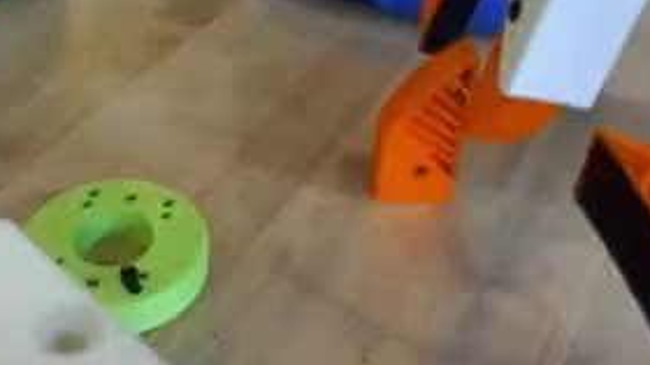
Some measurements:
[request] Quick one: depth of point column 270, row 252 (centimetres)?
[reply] 41.6
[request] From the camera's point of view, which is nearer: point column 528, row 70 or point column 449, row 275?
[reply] point column 528, row 70
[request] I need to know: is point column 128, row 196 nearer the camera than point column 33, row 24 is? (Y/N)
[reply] Y
